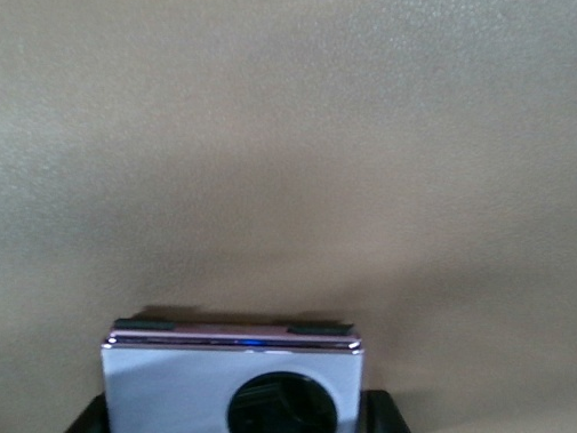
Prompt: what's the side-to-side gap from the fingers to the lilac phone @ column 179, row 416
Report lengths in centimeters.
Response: left by 1.7 centimeters

